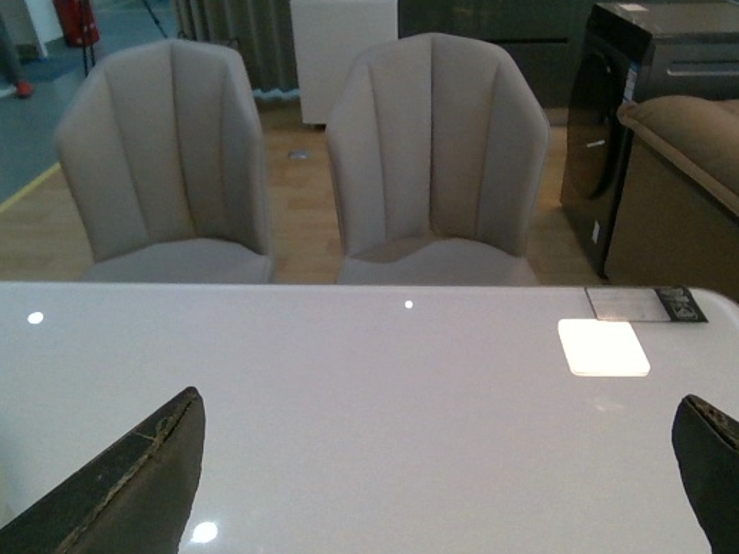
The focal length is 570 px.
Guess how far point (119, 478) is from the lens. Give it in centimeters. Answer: Roughly 7.6 centimeters.
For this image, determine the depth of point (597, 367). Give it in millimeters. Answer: About 633 millimeters.
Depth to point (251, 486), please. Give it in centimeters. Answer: 51.2 centimeters.
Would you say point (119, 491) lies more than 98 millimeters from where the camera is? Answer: no
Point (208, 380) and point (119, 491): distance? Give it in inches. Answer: Straight line: 23.4 inches.
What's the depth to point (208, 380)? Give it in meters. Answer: That's 0.644 meters.
